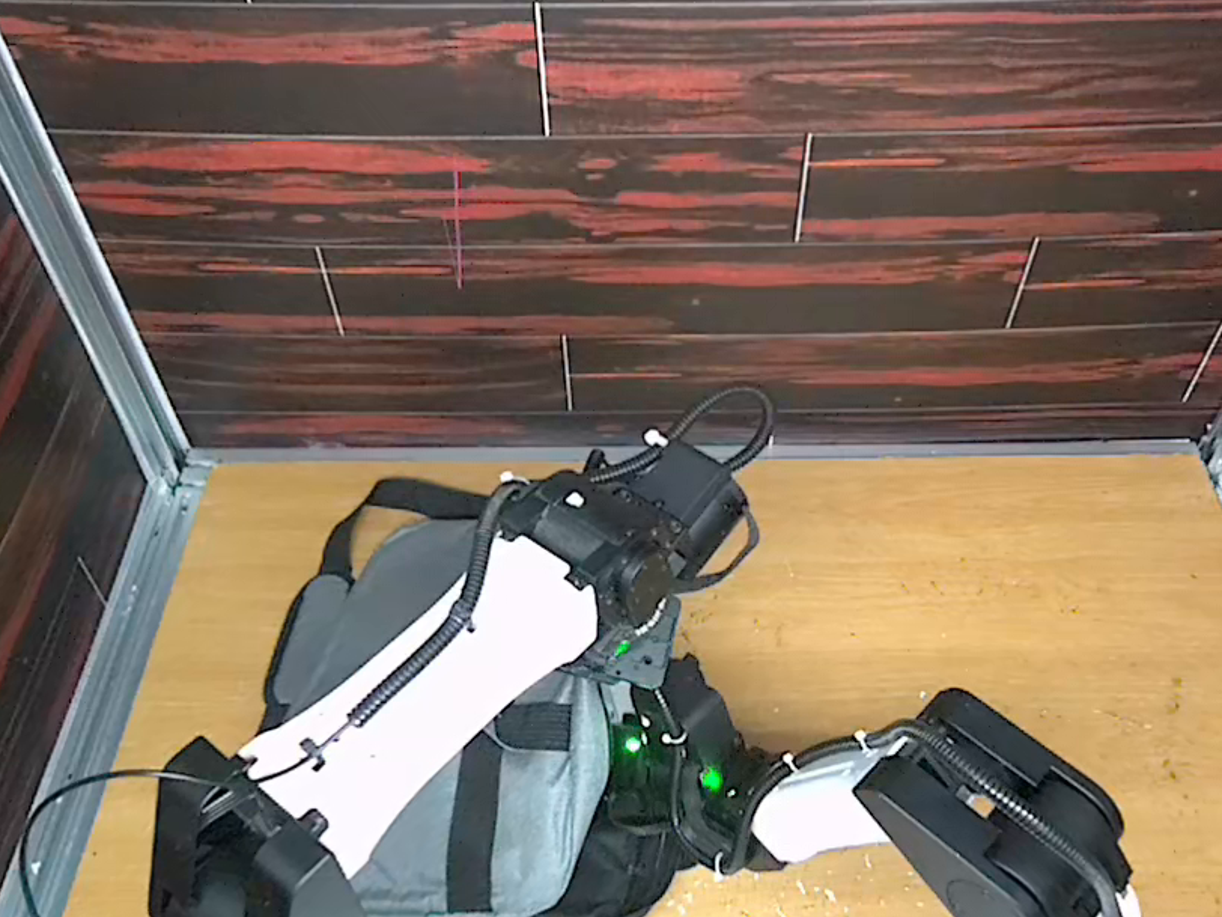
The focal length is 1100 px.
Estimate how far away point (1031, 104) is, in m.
0.937
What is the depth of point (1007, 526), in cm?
116.5
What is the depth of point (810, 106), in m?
0.930
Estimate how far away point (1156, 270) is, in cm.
107.2
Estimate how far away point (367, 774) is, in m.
0.484
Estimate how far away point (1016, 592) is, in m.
1.108
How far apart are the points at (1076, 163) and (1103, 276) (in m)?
0.141
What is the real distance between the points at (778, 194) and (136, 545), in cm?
77.7
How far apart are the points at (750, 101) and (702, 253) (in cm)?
15.2
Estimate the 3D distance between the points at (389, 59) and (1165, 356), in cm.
82.6
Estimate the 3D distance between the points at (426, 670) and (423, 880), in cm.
34.6
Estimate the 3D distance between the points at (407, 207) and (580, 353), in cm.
23.1
